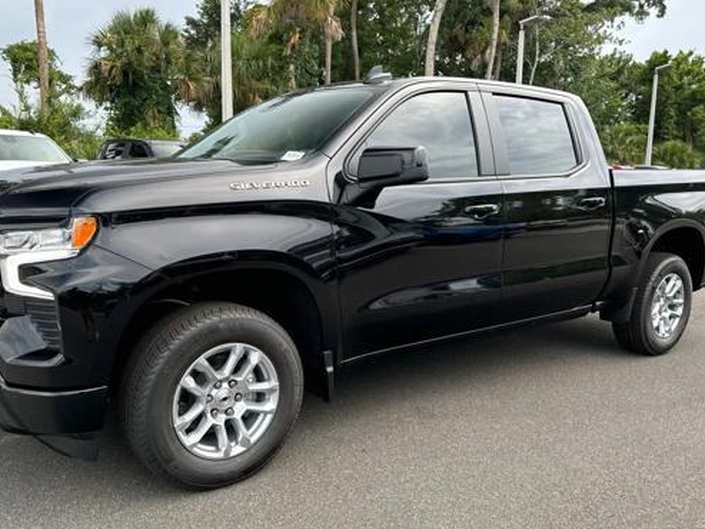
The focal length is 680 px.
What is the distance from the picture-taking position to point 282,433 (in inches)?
119

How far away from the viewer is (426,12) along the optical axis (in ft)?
111

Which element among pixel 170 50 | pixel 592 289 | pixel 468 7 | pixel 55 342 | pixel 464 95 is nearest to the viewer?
pixel 55 342

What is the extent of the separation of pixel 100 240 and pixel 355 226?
1.17 m

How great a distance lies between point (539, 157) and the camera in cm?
418

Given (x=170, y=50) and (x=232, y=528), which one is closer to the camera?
(x=232, y=528)

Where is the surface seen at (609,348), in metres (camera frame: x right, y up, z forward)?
(1.99, -0.65, 5.28)

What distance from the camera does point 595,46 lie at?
3233 cm

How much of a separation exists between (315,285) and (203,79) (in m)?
22.9

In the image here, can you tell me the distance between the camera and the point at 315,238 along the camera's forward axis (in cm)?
303

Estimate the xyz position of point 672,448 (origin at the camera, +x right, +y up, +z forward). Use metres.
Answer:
(1.61, -0.93, 3.43)

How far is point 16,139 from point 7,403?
338 inches

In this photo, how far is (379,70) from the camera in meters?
4.02

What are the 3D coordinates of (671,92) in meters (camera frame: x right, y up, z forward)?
(27.02, 14.57, 59.17)

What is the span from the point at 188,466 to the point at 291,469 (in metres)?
0.57

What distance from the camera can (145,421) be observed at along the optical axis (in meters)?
2.62

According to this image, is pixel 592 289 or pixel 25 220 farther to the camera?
pixel 592 289

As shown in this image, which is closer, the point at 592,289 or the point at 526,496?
the point at 526,496

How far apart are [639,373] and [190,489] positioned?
322 cm

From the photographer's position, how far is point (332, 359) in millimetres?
3209

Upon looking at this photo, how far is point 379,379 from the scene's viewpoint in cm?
443

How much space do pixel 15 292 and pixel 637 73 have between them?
6174cm

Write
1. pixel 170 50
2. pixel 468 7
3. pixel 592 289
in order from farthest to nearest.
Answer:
pixel 468 7, pixel 170 50, pixel 592 289
